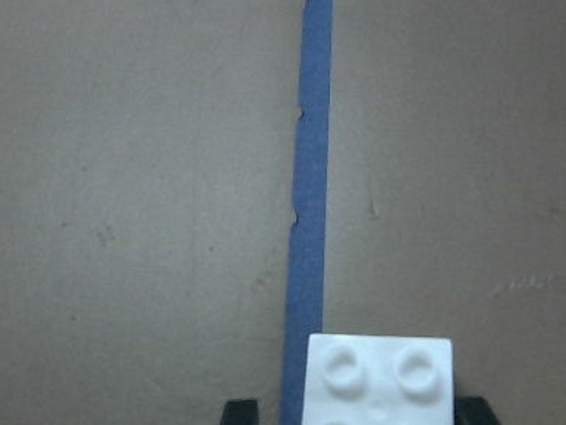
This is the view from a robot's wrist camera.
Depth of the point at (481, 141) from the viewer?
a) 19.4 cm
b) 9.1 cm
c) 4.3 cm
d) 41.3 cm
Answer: a) 19.4 cm
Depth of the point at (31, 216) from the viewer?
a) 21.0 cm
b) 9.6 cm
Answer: a) 21.0 cm
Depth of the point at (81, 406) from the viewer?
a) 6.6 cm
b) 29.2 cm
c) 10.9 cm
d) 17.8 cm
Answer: d) 17.8 cm
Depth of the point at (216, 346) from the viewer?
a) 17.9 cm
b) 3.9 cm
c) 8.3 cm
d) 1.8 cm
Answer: a) 17.9 cm
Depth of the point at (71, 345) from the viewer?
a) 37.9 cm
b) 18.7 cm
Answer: b) 18.7 cm
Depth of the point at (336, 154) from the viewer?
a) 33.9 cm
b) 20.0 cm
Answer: b) 20.0 cm
